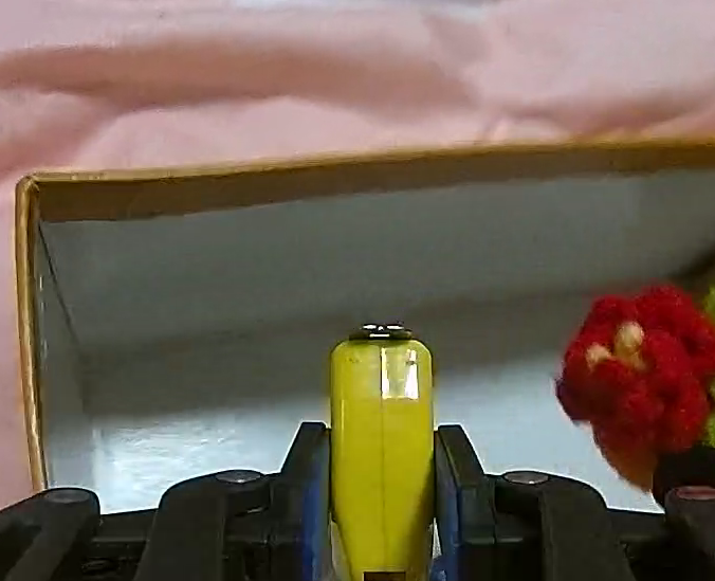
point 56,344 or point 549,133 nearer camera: Point 56,344.
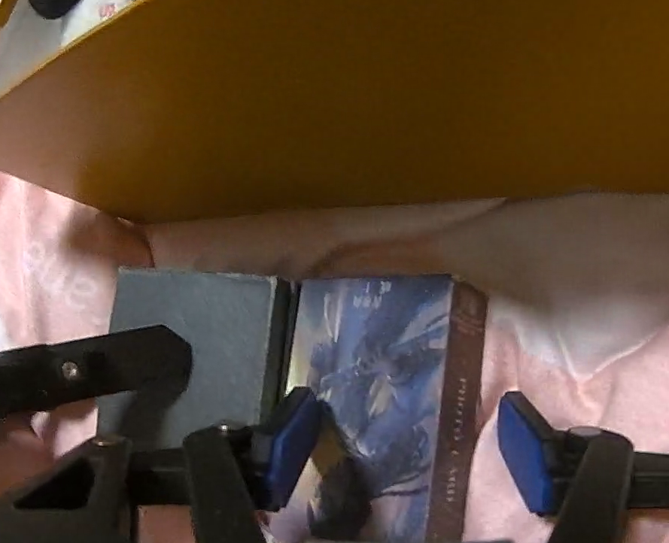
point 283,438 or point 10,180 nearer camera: Point 283,438.
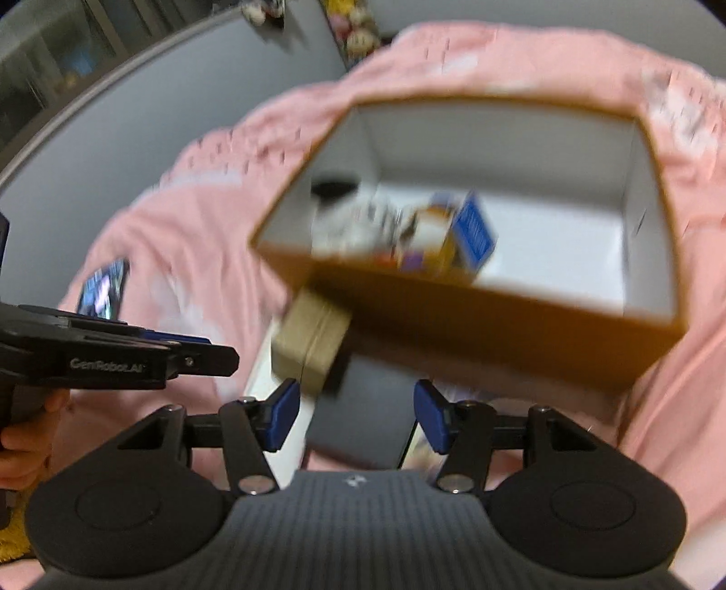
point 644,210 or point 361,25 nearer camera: Point 644,210.
